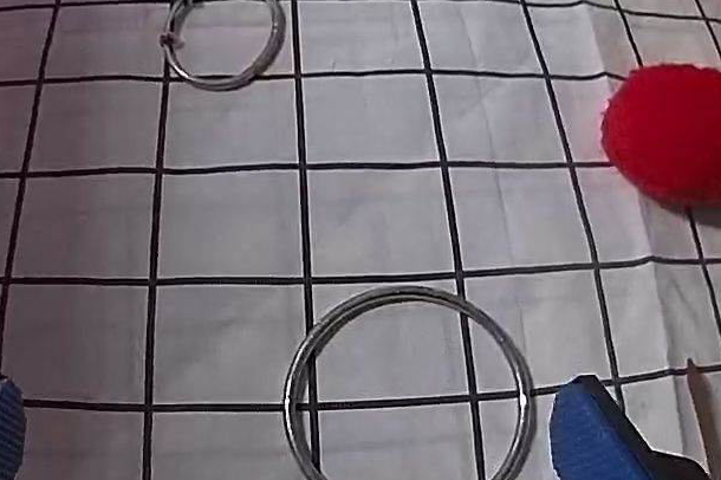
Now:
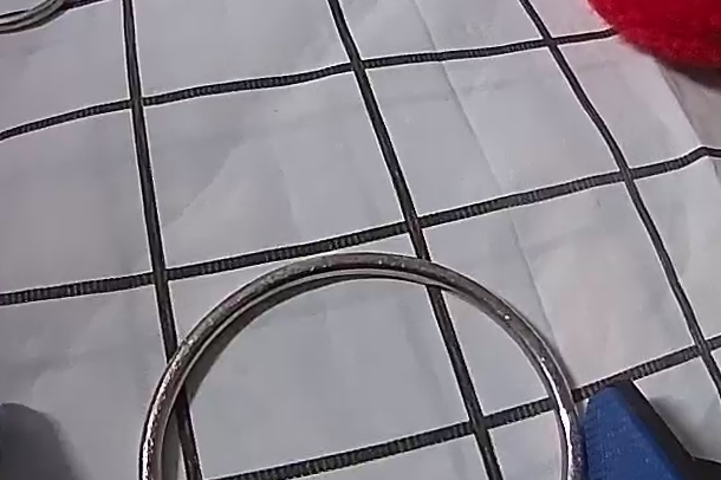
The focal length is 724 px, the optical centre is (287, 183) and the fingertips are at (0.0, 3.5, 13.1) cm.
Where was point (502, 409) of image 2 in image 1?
[488, 392]
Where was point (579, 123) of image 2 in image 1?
[575, 226]
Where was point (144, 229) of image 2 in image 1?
[301, 251]
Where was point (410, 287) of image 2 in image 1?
[451, 312]
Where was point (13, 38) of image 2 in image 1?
[216, 95]
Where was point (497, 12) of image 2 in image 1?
[541, 137]
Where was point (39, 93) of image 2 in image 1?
[236, 145]
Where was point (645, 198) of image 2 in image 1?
[604, 283]
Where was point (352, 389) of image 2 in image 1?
[408, 365]
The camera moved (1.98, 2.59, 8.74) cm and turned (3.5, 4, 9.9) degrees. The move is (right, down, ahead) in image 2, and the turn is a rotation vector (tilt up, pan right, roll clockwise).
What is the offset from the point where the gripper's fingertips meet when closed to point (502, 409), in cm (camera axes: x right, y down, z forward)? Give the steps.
In image 1: (488, 392)
Lens distortion: too large to triangulate
Estimated depth ≈ 11.2 cm
Right of the camera ≈ 3.6 cm
Down from the camera ≈ 3.8 cm
Offset = (right, down, depth) - fingertips = (3.6, 3.8, 11.2) - (0.0, 3.5, 13.1) = (3.6, 0.3, -1.9) cm
Between the fingers? maybe
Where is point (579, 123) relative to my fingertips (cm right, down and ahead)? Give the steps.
In image 1: (575, 226)
Lens distortion: noticeable, but triangulation still works here
Without the rotation = (575, 226) rotated by (-3.5, -4, -9.9) degrees = (526, 224)
Shift in y = 224 - 123 = 101 px
Pixels from centre = 224 - 183 = 41 px
Depth = (focal length * move down - pixels from centre * move ahead) / shift = (724 * 2.59 - 41 * 8.74) / 101 = (1875.16 - 358.34) / 101 = 1516.82 / 101 = 15.0 cm
Right of the camera ≈ 6.4 cm
Down from the camera ≈ -1.3 cm
Offset = (right, down, depth) - fingertips = (6.4, -1.3, 15.0) - (0.0, 3.5, 13.1) = (6.4, -4.8, 1.9) cm
Between the fingers? no
